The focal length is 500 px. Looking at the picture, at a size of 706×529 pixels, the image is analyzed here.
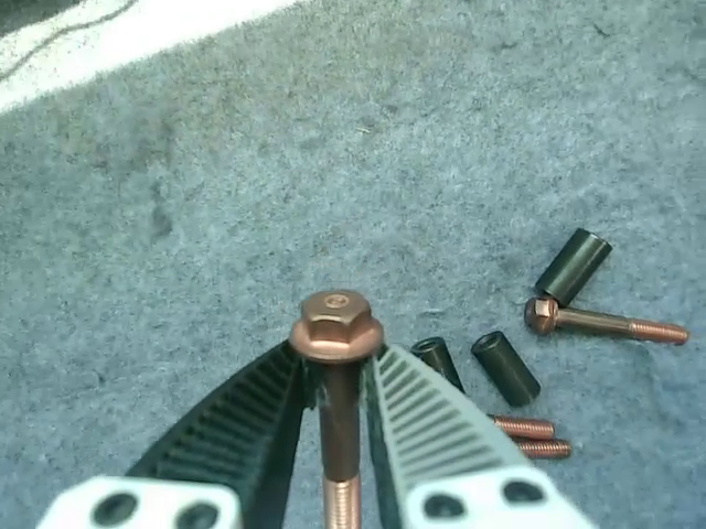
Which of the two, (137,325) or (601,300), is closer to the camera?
(601,300)

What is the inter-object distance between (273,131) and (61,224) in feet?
0.423

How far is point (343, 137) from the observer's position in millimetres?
248

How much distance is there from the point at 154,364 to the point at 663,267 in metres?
0.265

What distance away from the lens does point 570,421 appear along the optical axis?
0.251 metres

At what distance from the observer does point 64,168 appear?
26.9 centimetres

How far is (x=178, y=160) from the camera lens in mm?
260

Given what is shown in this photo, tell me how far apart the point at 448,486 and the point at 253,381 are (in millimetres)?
47

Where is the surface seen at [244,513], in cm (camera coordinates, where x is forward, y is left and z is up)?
(7.2, 1.6, -3.6)

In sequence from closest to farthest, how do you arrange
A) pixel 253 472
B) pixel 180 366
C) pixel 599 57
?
pixel 253 472 < pixel 599 57 < pixel 180 366

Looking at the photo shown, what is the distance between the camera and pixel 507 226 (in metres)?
0.243

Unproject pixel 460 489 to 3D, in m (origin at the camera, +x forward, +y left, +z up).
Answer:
(0.072, -0.015, -0.032)

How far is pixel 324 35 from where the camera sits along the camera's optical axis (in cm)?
24.5

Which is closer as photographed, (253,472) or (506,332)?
(253,472)

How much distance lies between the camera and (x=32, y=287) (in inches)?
10.98

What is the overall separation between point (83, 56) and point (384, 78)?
0.521ft

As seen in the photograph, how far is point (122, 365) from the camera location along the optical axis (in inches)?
10.91

